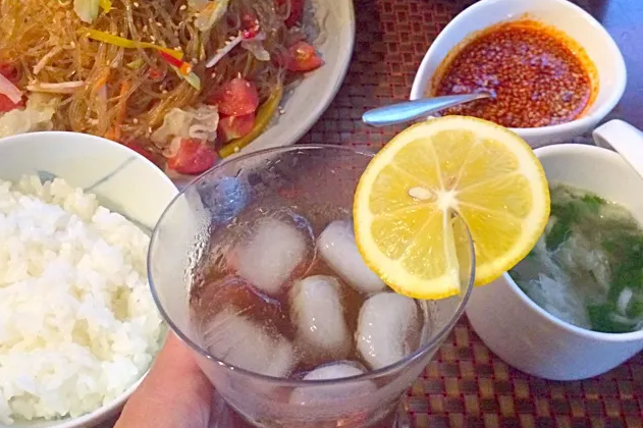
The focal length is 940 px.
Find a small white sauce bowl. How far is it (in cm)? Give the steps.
Position in the image: (554, 19)
Edge pixels: (444, 28), (626, 81)
Span in the image = √((626 − 444)² + (81 − 28)²) = 190 px
True span ≈ 8.6 cm
Depth = focal length × true span ÷ span in the image = 940 × 8.6 ÷ 190 = 42.5 cm
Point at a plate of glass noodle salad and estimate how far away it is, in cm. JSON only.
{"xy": [139, 18], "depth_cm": 45.5}
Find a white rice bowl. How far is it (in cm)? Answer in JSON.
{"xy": [40, 302], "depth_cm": 34.8}
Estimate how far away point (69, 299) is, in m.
0.349
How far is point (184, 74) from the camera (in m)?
0.448
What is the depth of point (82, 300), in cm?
35.5
